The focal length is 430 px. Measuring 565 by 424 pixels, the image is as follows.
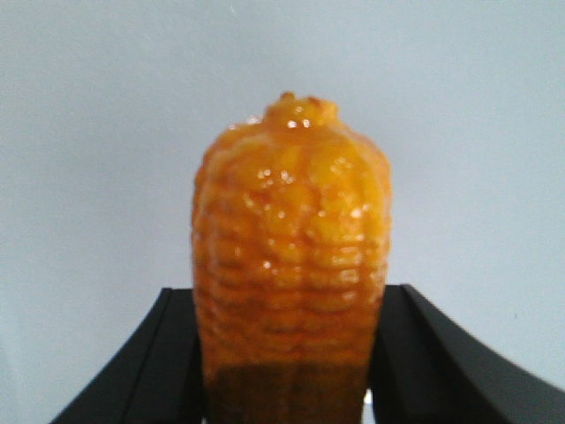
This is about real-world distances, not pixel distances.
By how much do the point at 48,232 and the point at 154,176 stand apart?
56 millimetres

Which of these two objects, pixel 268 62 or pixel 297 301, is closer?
pixel 297 301

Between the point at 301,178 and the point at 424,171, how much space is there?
140mm

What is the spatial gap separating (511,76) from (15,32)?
223 mm

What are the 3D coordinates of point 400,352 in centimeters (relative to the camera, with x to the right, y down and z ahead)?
(2.5, 3.1, 8.9)

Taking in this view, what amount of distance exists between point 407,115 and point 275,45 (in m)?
0.068

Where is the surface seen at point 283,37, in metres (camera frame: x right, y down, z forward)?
(0.002, -0.074, 0.196)

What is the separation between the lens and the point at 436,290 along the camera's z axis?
8.15 inches

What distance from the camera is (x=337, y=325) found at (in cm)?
8.4

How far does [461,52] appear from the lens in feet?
0.646

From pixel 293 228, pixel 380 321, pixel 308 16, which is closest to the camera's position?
pixel 293 228

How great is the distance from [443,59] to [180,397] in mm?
180

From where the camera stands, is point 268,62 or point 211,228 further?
point 268,62

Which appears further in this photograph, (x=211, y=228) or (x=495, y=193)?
(x=495, y=193)

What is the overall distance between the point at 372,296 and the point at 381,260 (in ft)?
0.323

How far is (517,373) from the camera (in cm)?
7.6

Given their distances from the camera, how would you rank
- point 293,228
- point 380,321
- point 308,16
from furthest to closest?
point 308,16
point 380,321
point 293,228

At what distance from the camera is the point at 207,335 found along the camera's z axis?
8.9cm

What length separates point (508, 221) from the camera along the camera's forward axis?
204mm

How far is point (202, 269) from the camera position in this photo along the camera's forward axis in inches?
3.37

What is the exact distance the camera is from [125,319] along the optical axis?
20.7cm

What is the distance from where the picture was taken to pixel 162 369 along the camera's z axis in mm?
82

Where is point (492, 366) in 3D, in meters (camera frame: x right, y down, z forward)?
(0.038, 0.029, 0.078)
